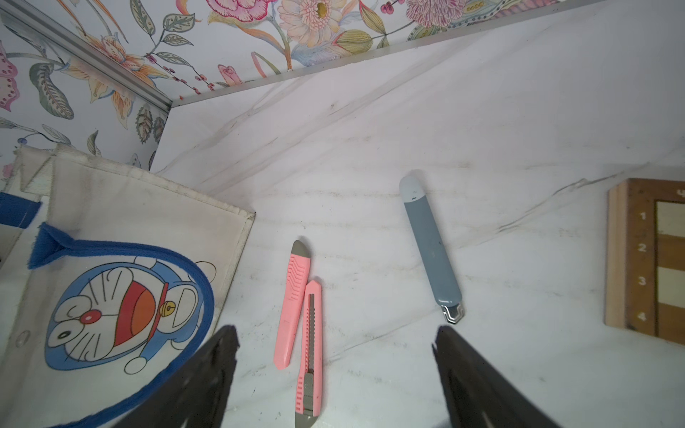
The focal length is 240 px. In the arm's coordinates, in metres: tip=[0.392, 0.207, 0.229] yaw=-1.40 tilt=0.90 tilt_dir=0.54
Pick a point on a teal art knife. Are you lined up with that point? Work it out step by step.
Teal art knife: at (429, 241)
Spot straight below the gripper: (410, 315)
Error right in the picture ≈ 0.030 m
Error up in the picture ≈ 0.076 m
Picture right, in the arm's axes = (cos(yaw), sin(yaw)) = (cos(-1.40), sin(-1.40)) = (0.170, -0.985)
Picture up, in the arm's axes = (-sin(yaw), cos(yaw)) = (0.985, 0.170)
Move = error right × picture right + error up × picture up = 0.030 × (0.170, -0.985) + 0.076 × (0.985, 0.170) = (0.080, -0.017) m
Target = tip + move = (0.392, 0.207) + (0.080, -0.017) = (0.472, 0.190) m
Length of the move = √(0.080² + (-0.017)²) = 0.082 m
Lined up (within 0.02 m)? 0.082 ≥ 0.02, so no
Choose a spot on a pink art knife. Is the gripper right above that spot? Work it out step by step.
Pink art knife: at (300, 259)
Spot straight below the gripper: (410, 315)
Error right in the picture ≈ -0.142 m
Error up in the picture ≈ 0.065 m
Picture right, in the arm's axes = (cos(yaw), sin(yaw)) = (cos(-1.40), sin(-1.40)) = (0.170, -0.985)
Picture up, in the arm's axes = (-sin(yaw), cos(yaw)) = (0.985, 0.170)
Move = error right × picture right + error up × picture up = -0.142 × (0.170, -0.985) + 0.065 × (0.985, 0.170) = (0.040, 0.151) m
Target = tip + move = (0.392, 0.207) + (0.040, 0.151) = (0.432, 0.358) m
Length of the move = √(0.040² + 0.151²) = 0.156 m
Lined up (within 0.02 m)? 0.156 ≥ 0.02, so no
